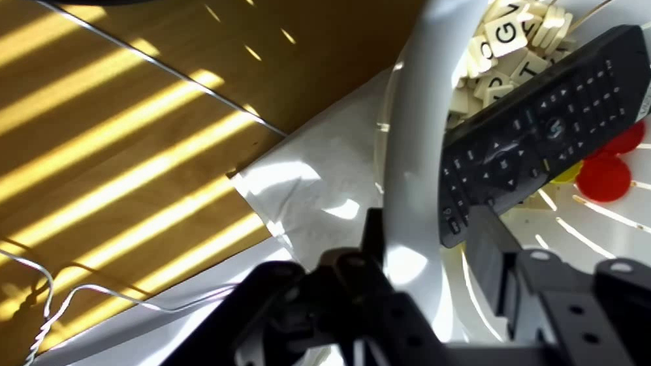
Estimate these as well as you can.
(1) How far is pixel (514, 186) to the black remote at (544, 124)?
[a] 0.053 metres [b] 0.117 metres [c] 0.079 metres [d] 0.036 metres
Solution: d
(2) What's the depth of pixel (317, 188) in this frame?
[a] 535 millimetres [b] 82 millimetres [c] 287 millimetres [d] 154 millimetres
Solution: c
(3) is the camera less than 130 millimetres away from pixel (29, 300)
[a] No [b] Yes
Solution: a
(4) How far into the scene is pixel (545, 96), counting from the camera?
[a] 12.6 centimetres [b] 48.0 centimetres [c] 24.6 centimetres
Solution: c
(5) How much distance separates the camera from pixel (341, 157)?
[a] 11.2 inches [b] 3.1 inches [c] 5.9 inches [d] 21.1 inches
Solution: a
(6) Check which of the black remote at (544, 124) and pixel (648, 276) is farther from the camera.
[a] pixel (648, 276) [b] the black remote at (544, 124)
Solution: b
